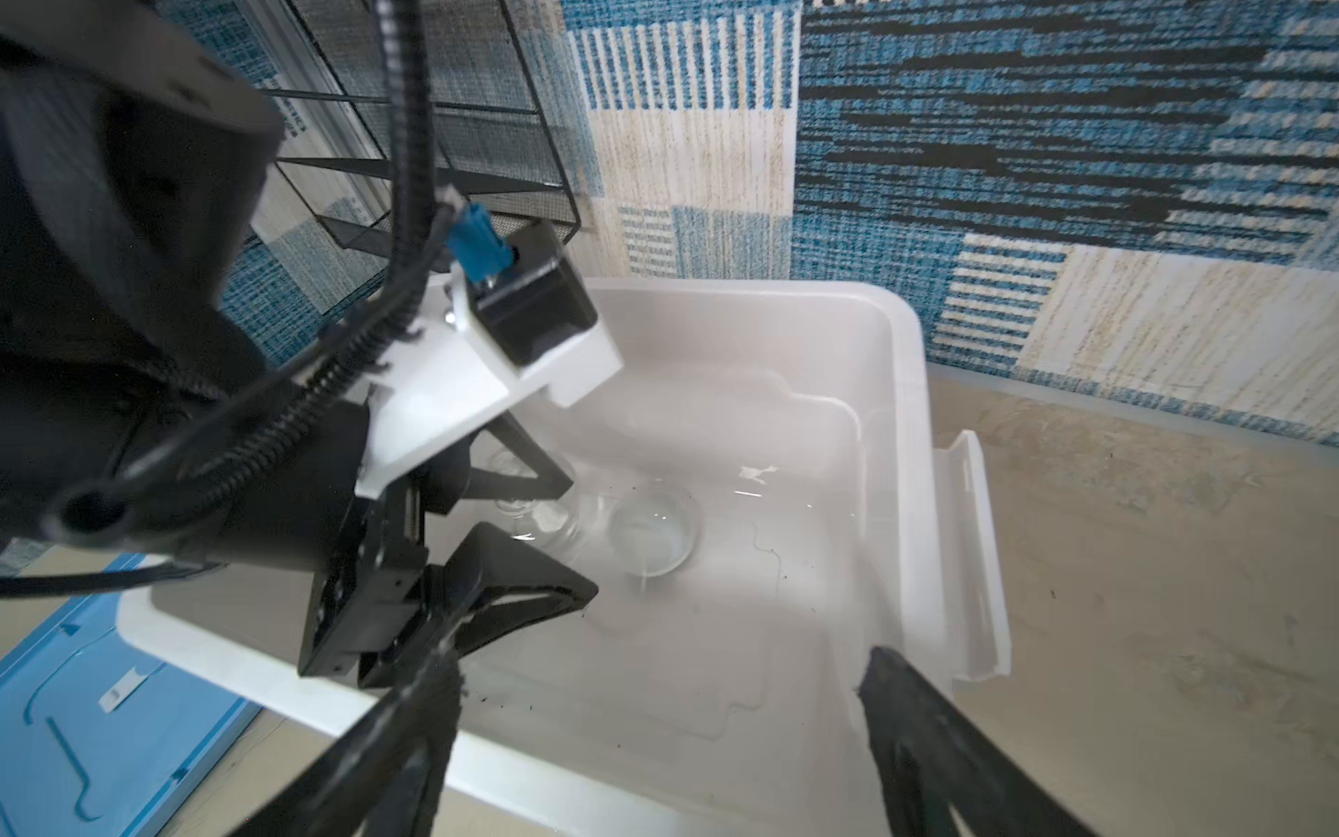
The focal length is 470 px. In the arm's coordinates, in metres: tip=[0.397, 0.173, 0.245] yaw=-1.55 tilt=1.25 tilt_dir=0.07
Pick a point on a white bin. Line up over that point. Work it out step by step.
White bin: at (662, 713)
Going straight down, the gripper lands at: (727, 822)
Gap right in the picture ~ -0.034 m
Gap up in the picture ~ 0.050 m
Picture right, in the arm's axes = (cos(yaw), sin(yaw)) = (cos(-1.55), sin(-1.55)) = (0.021, -1.000)
Picture up, in the arm's axes = (-sin(yaw), cos(yaw)) = (1.000, 0.021)
Move = gap right * picture right + gap up * picture up = -0.034 * (0.021, -1.000) + 0.050 * (1.000, 0.021) = (0.049, 0.035) m
Goal = tip + move = (0.397, 0.173) + (0.049, 0.035) = (0.446, 0.208) m
Distance to move = sqrt(0.049**2 + 0.035**2) = 0.060 m
Lined up already (within 0.02 m)? 0.060 >= 0.02, so no
